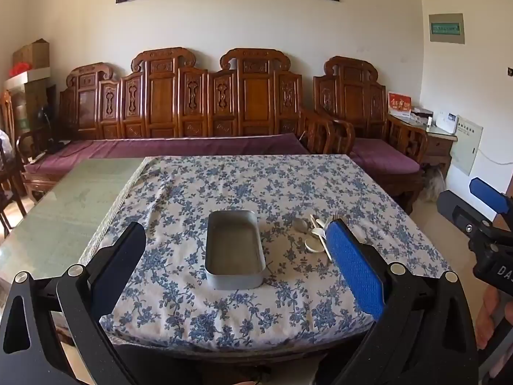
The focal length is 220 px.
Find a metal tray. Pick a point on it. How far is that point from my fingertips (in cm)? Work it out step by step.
Where the fingertips would meet: pixel (235, 217), depth ~ 13.1 cm
Metal tray: pixel (235, 257), depth ~ 49.2 cm
Ahead = object depth - fingertip depth = 49.2 - 13.1 = 36.1 cm
Right of the fingertips ~ -0.1 cm
Down from the fingertips ~ 19.6 cm
Total distance = sqrt(ahead**2 + right**2 + down**2) = sqrt(36.1**2 + (-0.1)**2 + 19.6**2) = 41.1 cm
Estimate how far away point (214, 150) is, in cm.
140.2
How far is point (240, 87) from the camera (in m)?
1.588
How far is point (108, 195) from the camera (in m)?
0.707
